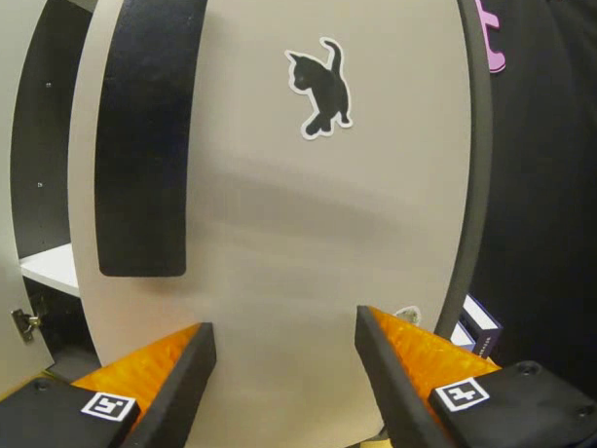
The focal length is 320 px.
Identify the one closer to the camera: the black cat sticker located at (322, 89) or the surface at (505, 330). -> The black cat sticker located at (322, 89).
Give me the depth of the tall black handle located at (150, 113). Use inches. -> About 4.3 inches.
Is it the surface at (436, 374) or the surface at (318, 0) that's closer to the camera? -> The surface at (436, 374).
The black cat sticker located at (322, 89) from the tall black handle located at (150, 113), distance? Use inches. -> About 3.7 inches.
